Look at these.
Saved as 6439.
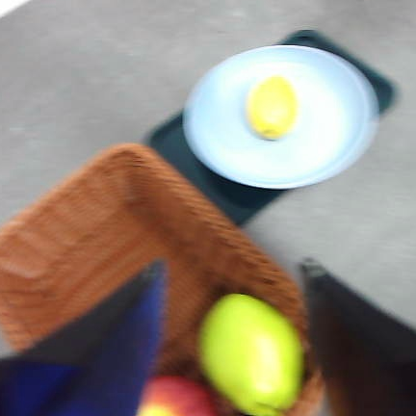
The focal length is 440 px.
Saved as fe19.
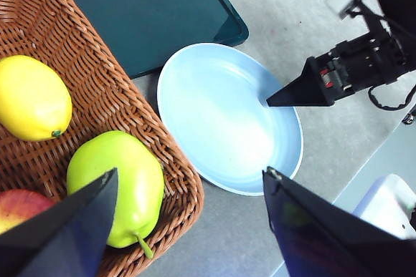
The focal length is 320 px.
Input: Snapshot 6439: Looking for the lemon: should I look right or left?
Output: right
